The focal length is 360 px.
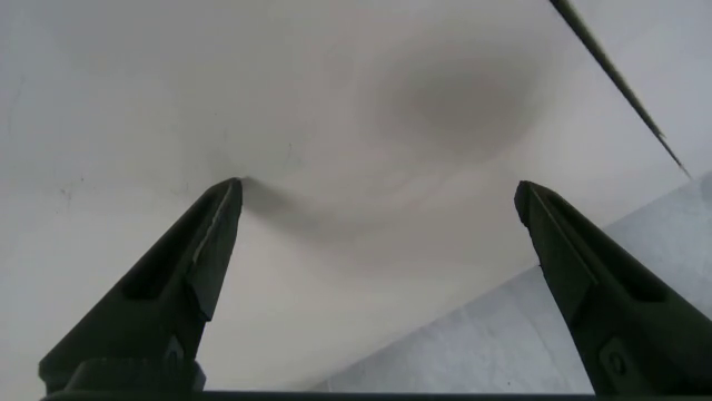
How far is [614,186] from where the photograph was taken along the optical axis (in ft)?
0.656

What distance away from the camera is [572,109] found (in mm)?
137

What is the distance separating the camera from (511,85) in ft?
0.390

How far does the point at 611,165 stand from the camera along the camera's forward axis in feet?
0.588

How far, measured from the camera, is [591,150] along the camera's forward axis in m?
0.163

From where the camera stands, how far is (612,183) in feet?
0.641

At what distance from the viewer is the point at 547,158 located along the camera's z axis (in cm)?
15.9

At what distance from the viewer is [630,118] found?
0.151 m

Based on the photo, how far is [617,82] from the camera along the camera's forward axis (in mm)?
132
